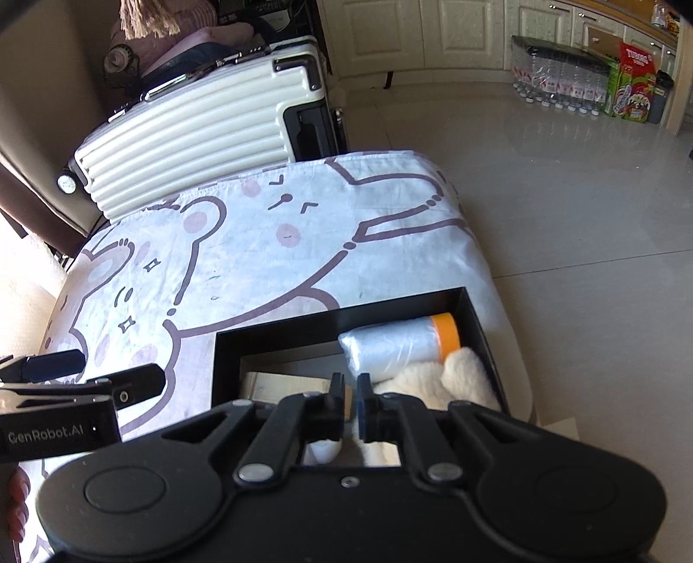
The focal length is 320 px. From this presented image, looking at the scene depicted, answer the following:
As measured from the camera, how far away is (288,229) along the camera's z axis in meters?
0.396

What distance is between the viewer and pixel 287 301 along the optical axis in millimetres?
331

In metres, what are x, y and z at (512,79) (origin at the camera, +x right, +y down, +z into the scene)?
(0.668, -0.929, 0.995)

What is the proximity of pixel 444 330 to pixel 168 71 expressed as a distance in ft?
2.363

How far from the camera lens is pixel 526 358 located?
1.408 feet

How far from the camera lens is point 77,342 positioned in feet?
1.166

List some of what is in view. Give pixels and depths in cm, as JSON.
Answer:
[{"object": "cartoon bear cloth", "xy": [243, 247], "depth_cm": 39.2}, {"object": "white ribbed suitcase", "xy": [195, 126], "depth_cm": 39.9}, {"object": "black open box", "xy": [277, 326], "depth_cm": 24.2}]

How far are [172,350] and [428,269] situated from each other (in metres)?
0.294

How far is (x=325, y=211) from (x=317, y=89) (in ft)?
0.618

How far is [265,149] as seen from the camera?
18.01 inches

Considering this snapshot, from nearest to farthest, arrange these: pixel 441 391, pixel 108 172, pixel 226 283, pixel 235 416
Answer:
1. pixel 235 416
2. pixel 441 391
3. pixel 226 283
4. pixel 108 172

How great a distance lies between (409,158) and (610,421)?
508 mm

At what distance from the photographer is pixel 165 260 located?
40.9 centimetres

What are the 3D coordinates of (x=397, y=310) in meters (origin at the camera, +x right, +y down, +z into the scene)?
(0.033, 0.007, 0.241)

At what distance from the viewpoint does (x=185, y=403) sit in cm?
28.0

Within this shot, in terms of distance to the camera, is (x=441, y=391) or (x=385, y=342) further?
(x=385, y=342)

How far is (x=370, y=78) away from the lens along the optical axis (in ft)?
3.456

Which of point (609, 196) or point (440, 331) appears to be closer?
point (440, 331)
